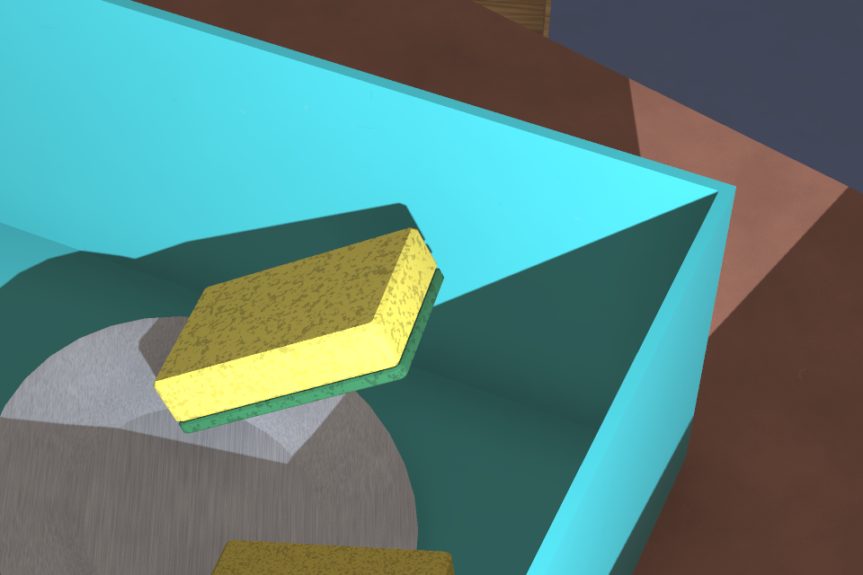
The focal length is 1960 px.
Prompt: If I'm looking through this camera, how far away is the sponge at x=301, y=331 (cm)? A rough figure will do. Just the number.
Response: 79

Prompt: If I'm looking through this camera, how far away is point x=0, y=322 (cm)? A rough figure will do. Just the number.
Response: 94

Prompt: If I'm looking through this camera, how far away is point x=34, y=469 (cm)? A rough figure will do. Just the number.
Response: 82

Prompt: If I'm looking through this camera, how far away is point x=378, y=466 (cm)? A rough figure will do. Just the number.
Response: 87

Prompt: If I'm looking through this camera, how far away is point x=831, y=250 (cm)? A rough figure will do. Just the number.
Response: 100

